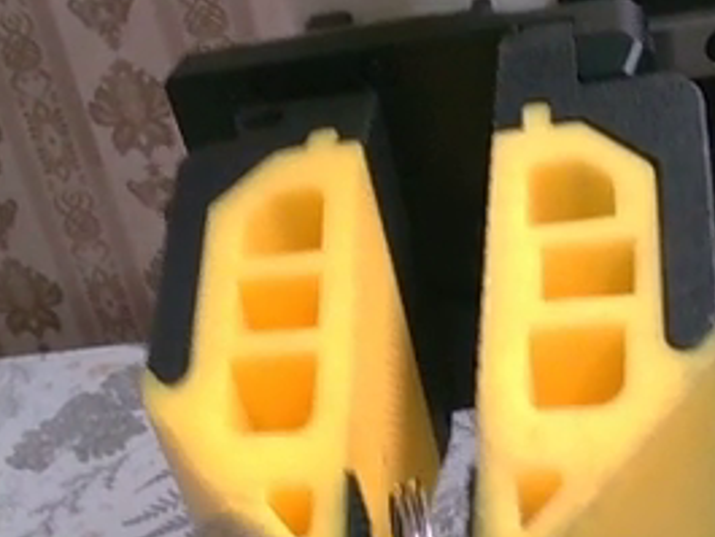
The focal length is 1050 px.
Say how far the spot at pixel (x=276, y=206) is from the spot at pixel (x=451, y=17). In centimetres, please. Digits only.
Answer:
4.1
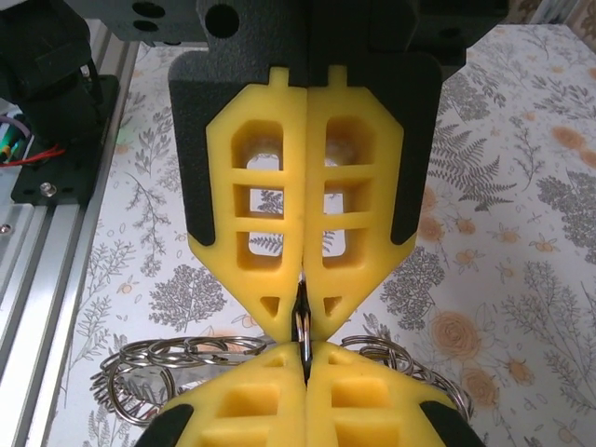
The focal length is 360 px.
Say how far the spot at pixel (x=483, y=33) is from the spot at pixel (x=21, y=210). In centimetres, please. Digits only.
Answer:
40.6
